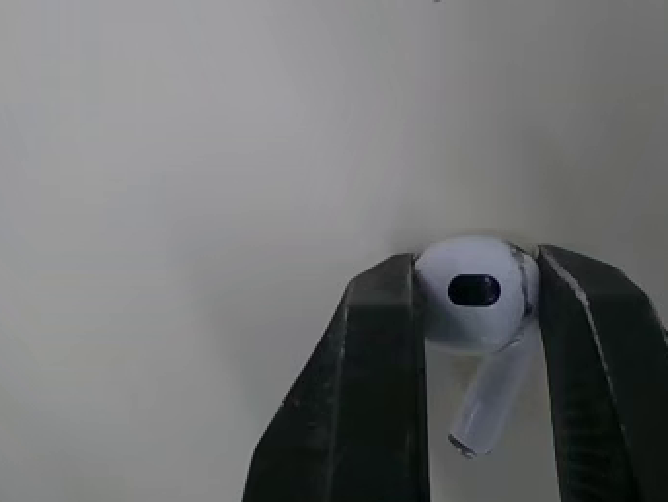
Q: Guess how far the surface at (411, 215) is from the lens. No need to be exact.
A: 10 centimetres
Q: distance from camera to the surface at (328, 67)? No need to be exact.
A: 9 centimetres
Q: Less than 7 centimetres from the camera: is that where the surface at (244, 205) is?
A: No
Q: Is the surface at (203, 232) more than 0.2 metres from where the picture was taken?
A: No
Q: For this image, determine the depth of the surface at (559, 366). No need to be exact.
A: 9 centimetres
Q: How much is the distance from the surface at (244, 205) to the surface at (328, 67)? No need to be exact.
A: 2 centimetres
